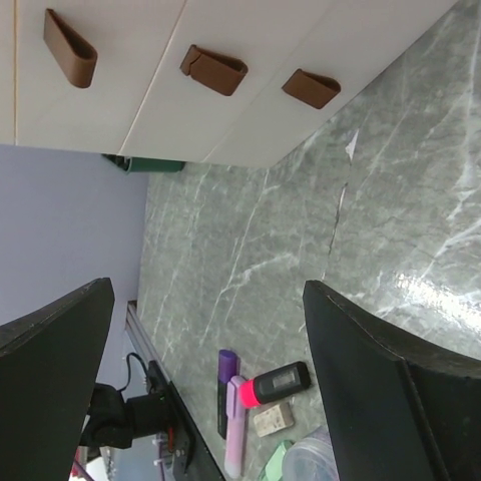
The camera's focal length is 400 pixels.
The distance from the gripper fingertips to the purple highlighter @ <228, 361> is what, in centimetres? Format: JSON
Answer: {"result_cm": 32.4}
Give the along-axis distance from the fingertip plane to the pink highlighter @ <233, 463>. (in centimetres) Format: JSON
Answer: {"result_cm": 0.7}
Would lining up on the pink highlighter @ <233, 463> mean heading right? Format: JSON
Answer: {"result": true}
